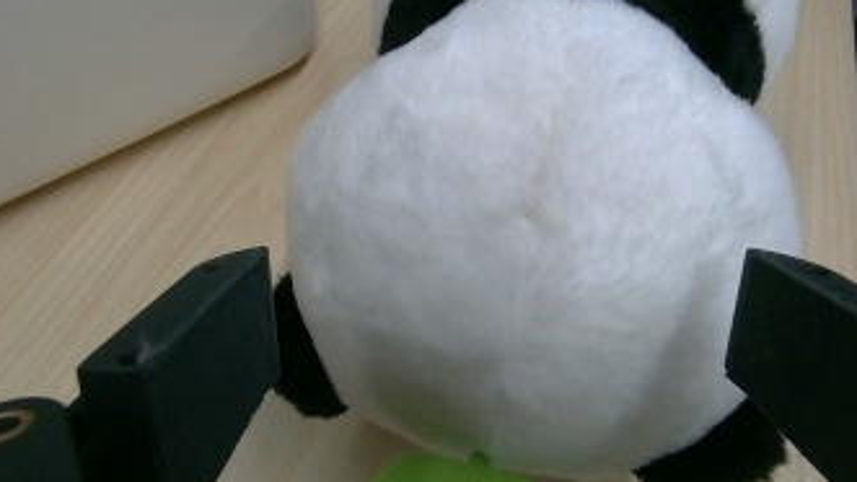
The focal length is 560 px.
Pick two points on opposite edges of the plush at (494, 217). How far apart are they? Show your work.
Real size ~ 11.4 cm
Endpoints: (288, 217), (796, 217)
Apparent size = 796 - 288 = 508 px
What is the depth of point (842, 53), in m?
0.302
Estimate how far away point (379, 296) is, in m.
0.116
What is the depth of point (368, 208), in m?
0.118
